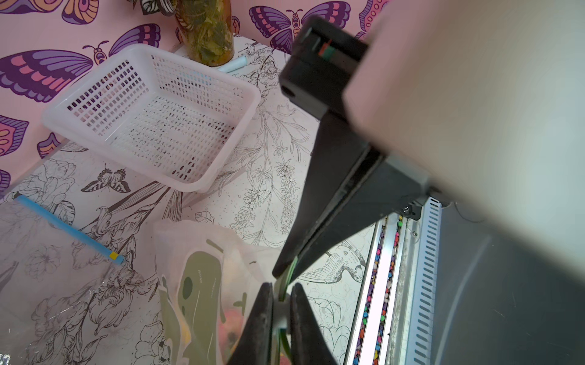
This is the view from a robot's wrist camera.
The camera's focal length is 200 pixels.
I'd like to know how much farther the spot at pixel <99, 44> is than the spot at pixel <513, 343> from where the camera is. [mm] 134
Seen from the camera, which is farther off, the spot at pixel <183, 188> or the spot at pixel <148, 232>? spot at pixel <148, 232>
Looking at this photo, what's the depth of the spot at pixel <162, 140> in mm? 490
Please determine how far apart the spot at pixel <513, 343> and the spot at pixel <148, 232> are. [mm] 690
